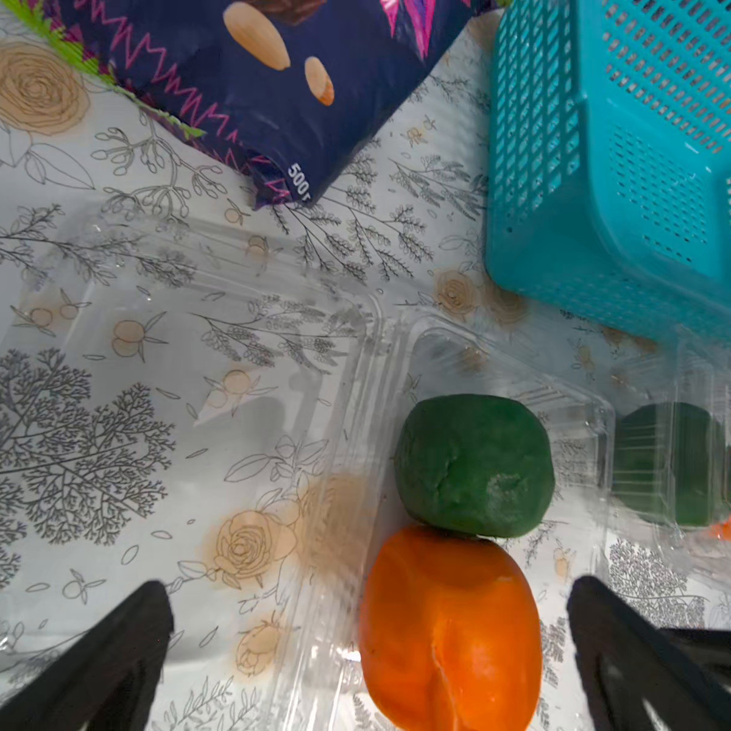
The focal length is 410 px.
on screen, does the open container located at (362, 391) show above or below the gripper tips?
Above.
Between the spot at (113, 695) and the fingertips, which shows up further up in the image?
The fingertips.
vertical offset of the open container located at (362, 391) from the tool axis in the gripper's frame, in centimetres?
2 cm down.
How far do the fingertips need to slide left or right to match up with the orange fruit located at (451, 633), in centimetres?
3 cm to the right.
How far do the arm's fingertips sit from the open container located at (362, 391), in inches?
5 in.
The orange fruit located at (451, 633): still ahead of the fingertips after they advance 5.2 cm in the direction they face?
No.
